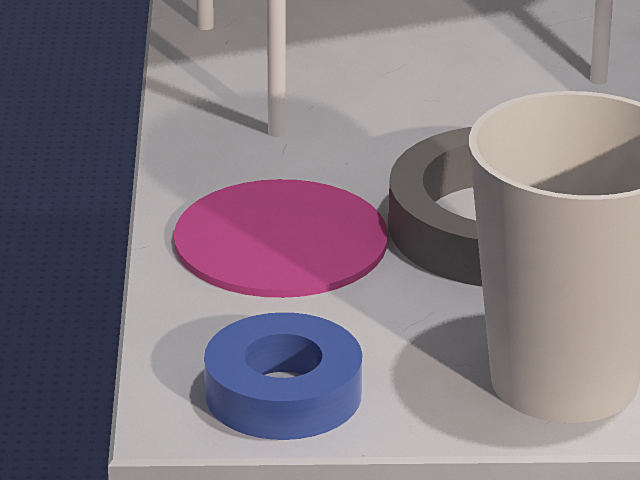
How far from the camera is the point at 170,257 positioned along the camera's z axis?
1.111m

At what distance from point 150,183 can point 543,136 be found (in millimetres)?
232

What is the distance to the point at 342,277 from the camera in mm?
1090

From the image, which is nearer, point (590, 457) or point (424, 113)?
point (590, 457)

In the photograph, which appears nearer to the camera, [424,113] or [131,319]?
[131,319]

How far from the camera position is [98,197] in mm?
2735

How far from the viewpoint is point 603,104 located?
1.005 meters

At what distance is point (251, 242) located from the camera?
3.657 feet

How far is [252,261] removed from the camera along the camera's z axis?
3.611 feet

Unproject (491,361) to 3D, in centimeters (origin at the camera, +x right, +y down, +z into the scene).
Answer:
(7.0, 5.0, 101.6)

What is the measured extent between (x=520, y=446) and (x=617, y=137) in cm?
13.2

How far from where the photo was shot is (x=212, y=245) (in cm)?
111.2

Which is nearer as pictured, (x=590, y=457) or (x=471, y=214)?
(x=590, y=457)

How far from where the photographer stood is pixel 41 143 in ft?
9.313

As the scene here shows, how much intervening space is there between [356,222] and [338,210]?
0.044 ft

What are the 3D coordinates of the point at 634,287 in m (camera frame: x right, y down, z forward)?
(0.123, 0.019, 0.968)

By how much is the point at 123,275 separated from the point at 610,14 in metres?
1.414
